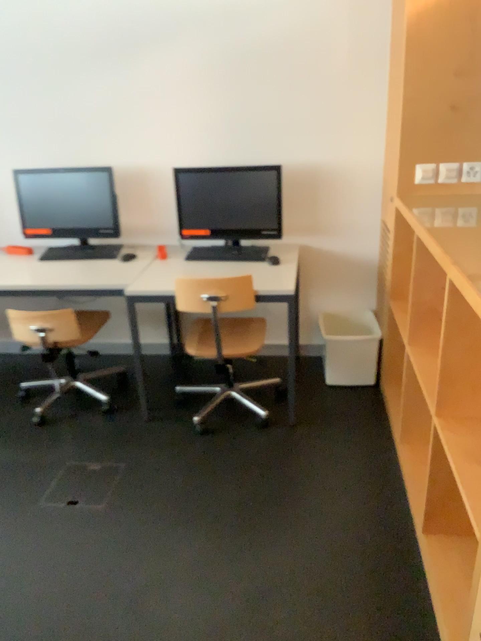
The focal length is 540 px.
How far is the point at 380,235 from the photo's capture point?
2877mm

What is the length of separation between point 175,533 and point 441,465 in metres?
1.01

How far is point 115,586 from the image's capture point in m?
1.86

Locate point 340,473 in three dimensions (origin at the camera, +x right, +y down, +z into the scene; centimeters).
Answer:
(44, 69, 234)

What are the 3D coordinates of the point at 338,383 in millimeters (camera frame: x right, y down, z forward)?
(555, 391, 3039)

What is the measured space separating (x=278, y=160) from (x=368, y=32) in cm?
77

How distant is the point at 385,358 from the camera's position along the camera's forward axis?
295cm

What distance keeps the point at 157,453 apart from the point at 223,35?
7.01 feet

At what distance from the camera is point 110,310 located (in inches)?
120

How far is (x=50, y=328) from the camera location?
2.78 meters

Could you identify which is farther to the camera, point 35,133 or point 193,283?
point 35,133

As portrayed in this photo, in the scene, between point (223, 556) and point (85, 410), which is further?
point (85, 410)

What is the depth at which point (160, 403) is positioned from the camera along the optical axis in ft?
9.71

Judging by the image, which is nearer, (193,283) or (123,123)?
(193,283)

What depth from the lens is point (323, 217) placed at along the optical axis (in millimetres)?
3123

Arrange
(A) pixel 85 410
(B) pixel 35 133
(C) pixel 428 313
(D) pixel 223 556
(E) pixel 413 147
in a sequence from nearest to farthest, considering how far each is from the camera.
(D) pixel 223 556, (C) pixel 428 313, (E) pixel 413 147, (A) pixel 85 410, (B) pixel 35 133

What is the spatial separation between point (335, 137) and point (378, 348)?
118 centimetres

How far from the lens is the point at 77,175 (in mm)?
3012

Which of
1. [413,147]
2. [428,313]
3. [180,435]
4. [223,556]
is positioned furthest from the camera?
[180,435]

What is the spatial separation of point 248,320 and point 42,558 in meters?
1.43

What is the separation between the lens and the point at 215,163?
10.1ft

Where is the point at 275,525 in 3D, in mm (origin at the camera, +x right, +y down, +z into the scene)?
(139, 815, 2074)

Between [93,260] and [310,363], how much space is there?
4.82 ft
